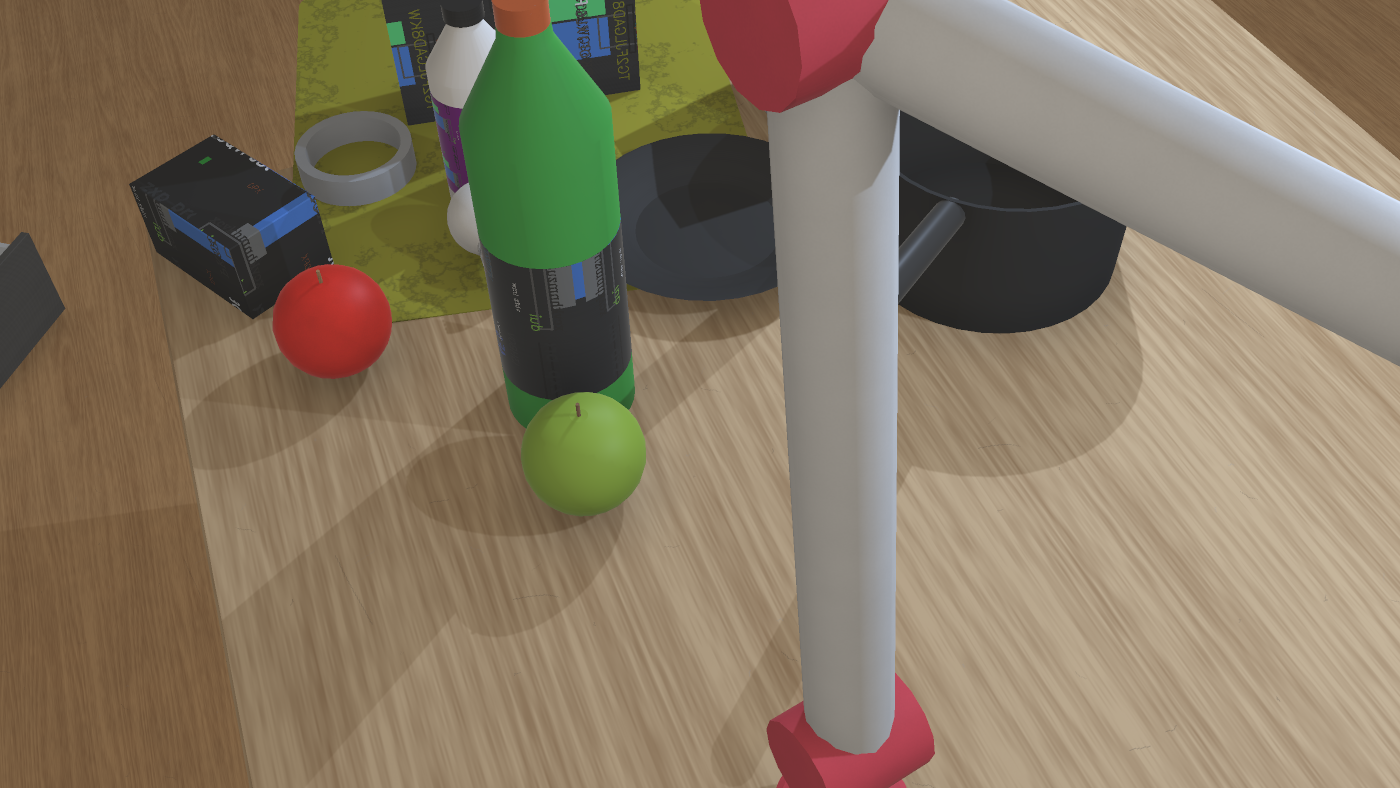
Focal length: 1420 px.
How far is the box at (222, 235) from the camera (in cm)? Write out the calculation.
Actual size ≈ 9.9 cm
Edge pixels: (194, 277), (269, 169)
Apparent size = √((269 − 194)² + (277 − 169)²) = 131 px
Distance from the camera = focal length × actual size ÷ apparent size = 1420 × 9.9 ÷ 131 = 107.3 cm
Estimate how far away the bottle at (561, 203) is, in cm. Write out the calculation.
Actual size ≈ 8.5 cm
Edge pixels: (476, 219), (618, 194)
Apparent size = √((618 − 476)² + (219 − 194)²) = 144 px
Distance from the camera = focal length × actual size ÷ apparent size = 1420 × 8.5 ÷ 144 = 83.8 cm
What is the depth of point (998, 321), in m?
1.01
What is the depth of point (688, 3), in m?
1.32
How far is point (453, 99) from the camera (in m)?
1.04
